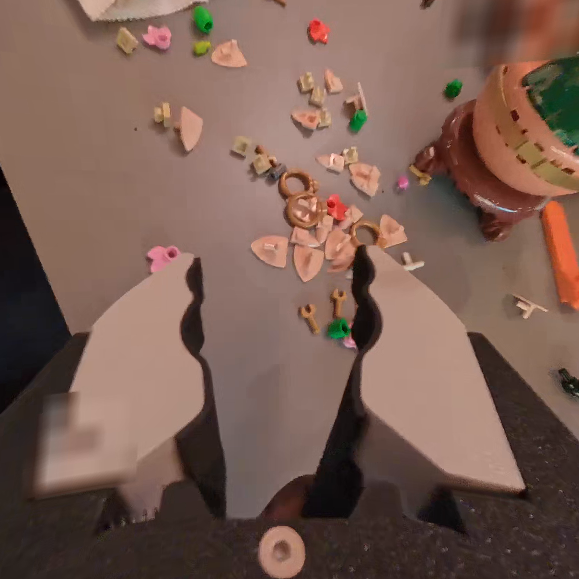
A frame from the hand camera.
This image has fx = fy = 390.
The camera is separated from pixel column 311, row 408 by 17.9cm.
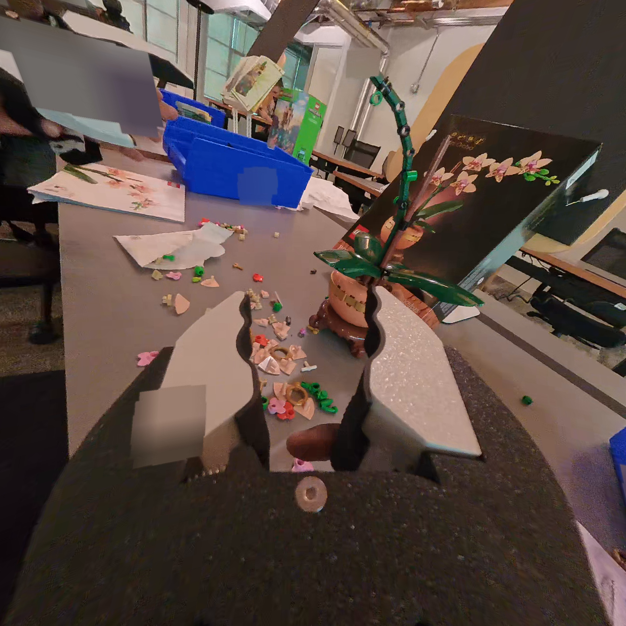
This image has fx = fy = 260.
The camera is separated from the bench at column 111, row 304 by 23.3cm.
